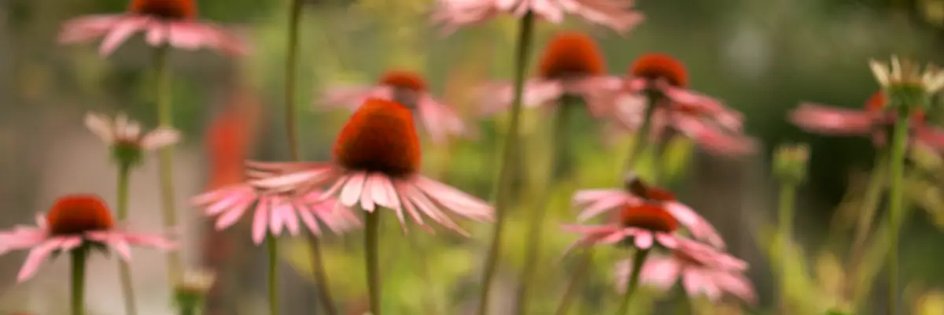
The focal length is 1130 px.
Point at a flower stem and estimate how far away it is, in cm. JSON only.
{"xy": [167, 153], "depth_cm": 57.1}
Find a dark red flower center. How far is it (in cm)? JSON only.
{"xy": [379, 140], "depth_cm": 42.0}
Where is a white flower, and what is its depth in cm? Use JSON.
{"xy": [129, 132], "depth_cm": 54.6}
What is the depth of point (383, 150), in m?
0.421
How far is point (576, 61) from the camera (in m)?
0.581
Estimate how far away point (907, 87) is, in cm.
47.5
